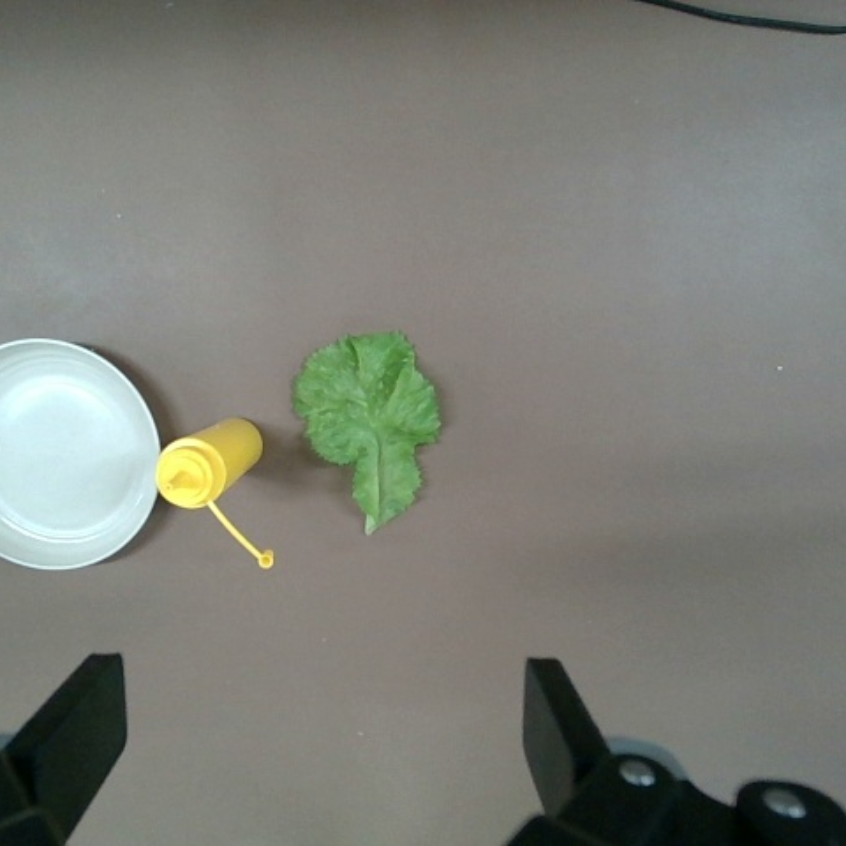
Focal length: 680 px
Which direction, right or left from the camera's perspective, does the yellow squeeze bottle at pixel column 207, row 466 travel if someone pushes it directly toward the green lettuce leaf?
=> right
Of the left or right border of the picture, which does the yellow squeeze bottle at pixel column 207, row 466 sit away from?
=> right
